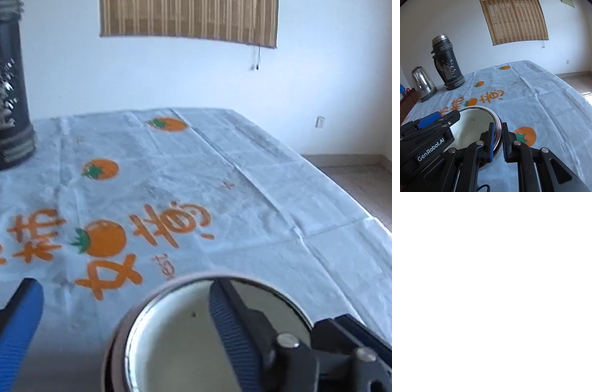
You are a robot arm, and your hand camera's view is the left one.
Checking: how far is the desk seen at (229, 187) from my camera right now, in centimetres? 40.8 centimetres
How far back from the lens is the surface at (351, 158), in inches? 107.1 inches
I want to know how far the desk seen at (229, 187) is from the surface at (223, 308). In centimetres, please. 30.3 centimetres
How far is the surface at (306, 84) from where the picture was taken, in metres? 2.091 metres
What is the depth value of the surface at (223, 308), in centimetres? 11.2 centimetres
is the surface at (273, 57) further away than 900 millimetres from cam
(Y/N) Y
